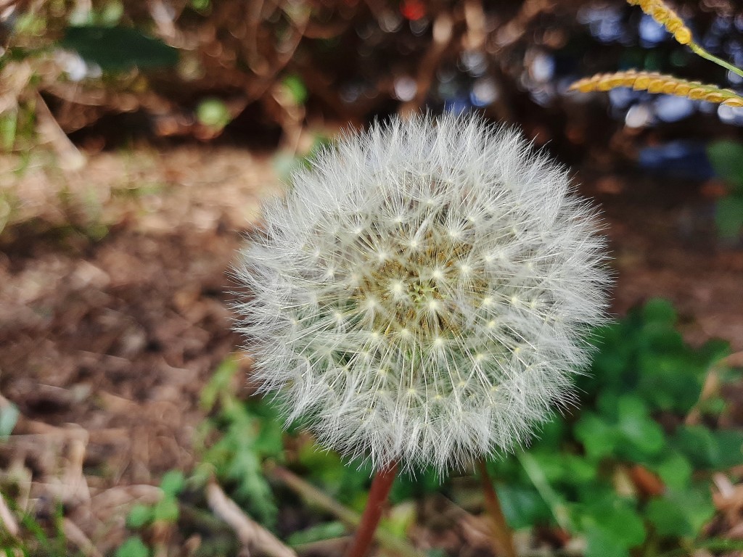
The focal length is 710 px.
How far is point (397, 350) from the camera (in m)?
0.089
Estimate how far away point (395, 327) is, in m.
0.089
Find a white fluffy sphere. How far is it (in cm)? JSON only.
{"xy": [424, 293], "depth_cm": 9.0}
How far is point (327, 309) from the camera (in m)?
0.093
